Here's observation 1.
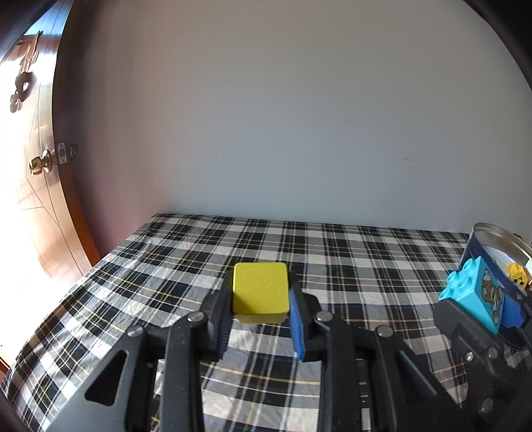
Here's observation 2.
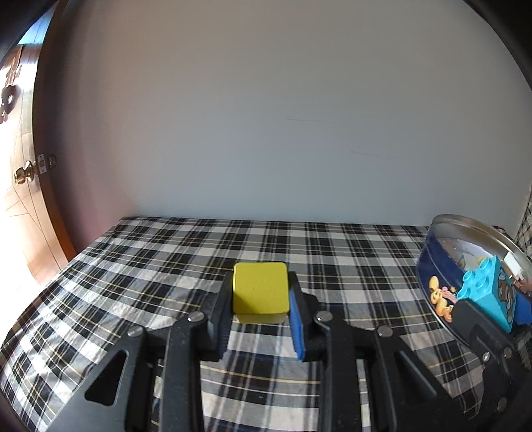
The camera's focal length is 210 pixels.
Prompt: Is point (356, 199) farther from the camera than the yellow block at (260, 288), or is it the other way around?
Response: point (356, 199)

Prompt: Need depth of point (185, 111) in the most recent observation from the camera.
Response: 318 mm

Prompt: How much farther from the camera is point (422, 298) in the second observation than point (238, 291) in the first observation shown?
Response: 84 mm

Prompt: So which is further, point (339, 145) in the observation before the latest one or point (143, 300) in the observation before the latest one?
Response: point (339, 145) in the observation before the latest one

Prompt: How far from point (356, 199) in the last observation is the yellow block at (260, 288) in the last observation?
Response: 319 mm

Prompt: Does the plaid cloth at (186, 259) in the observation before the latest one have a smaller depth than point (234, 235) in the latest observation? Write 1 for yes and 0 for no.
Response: 1

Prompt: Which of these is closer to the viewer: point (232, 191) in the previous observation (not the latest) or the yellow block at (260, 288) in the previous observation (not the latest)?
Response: the yellow block at (260, 288) in the previous observation (not the latest)

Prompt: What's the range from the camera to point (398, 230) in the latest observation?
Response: 333 mm

